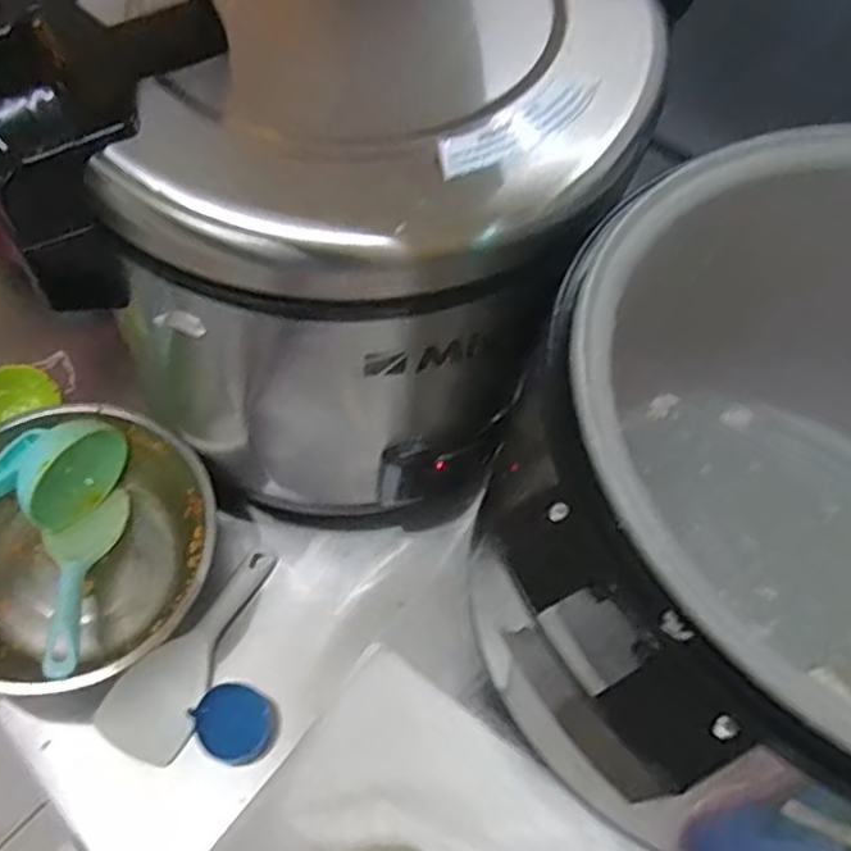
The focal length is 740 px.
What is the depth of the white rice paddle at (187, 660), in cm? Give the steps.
Edges: (260, 553), (125, 754)
Actual size ~ 19.0 cm
Apparent size = sqrt((260 - 125)**2 + (754 - 553)**2) = 242 px
Depth = focal length * actual size / apparent size = 740 * 19.0 / 242 = 58.1 cm
